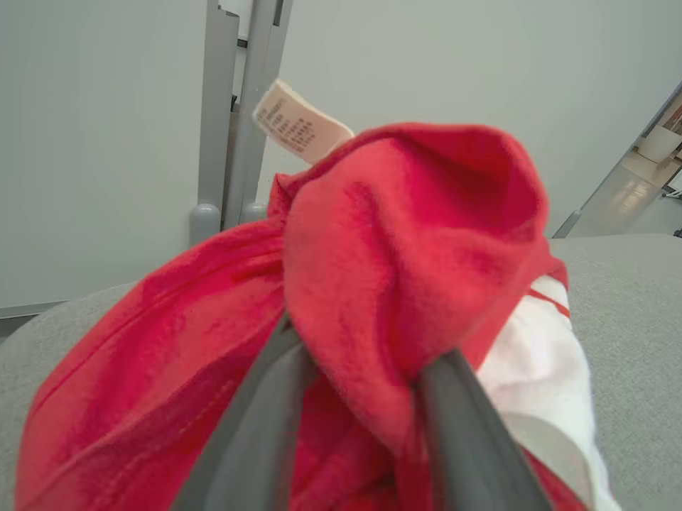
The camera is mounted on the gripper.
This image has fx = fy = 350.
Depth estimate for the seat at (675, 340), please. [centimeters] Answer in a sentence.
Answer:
It's 30.4 cm away.
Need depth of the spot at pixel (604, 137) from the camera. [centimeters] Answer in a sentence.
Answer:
I'd say 78.2 cm.
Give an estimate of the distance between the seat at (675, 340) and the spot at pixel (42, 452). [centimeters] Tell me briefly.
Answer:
44.7 cm or so.
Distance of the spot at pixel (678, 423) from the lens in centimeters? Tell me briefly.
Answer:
Somewhere near 22.1 cm.
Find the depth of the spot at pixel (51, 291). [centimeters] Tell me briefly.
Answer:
Roughly 45.9 cm.
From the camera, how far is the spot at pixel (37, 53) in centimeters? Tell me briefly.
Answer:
About 30.3 cm from the camera.
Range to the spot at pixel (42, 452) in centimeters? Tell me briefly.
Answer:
Looks like 10.6 cm.
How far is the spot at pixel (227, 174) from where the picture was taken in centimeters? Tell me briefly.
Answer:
About 46.3 cm from the camera.
